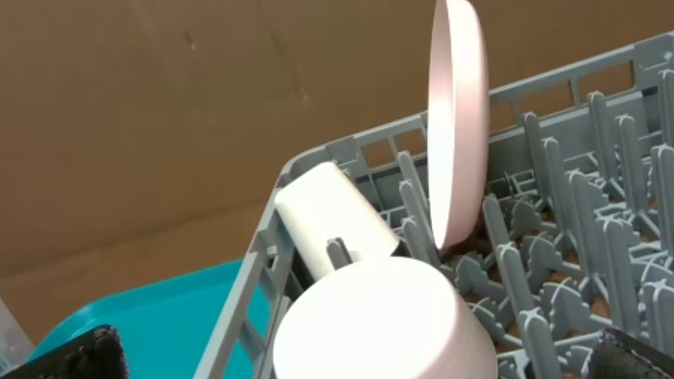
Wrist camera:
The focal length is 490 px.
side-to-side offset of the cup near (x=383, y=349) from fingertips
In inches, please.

0.5 inches right

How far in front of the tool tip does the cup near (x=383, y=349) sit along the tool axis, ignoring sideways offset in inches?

3.8 inches

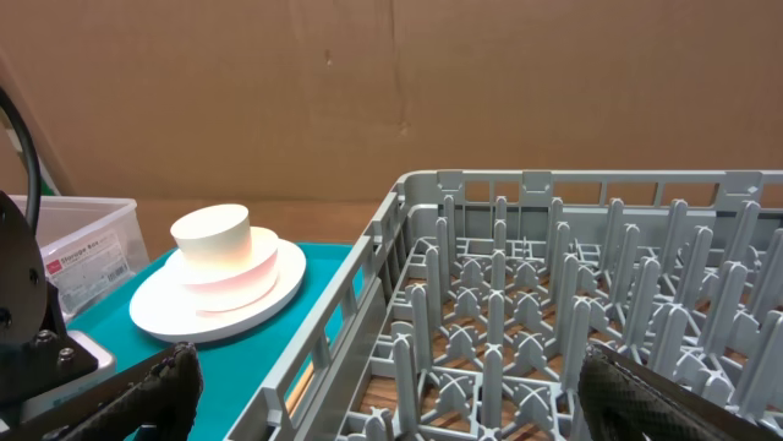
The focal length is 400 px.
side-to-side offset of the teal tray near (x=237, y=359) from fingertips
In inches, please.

5.3 inches left

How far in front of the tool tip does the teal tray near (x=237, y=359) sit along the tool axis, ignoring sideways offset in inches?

7.7 inches

